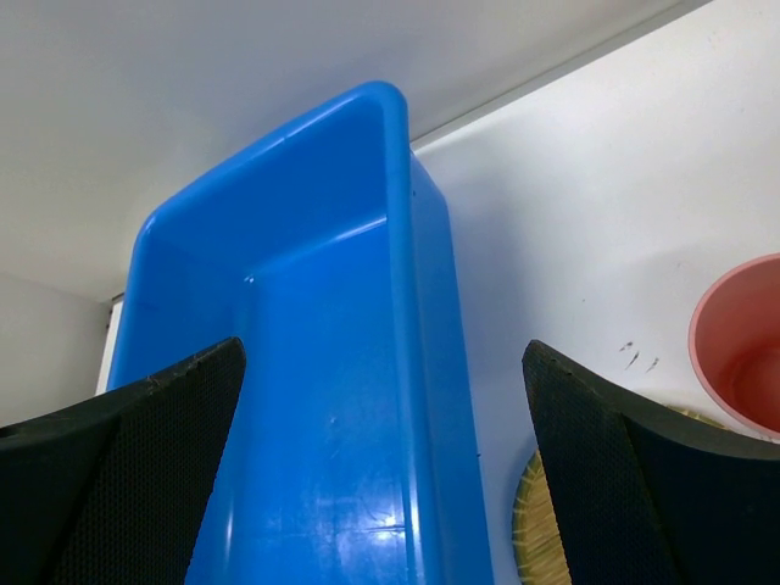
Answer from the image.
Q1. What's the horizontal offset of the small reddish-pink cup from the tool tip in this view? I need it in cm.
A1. Roughly 19.2 cm to the right.

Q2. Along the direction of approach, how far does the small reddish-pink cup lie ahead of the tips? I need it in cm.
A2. 7.6 cm ahead.

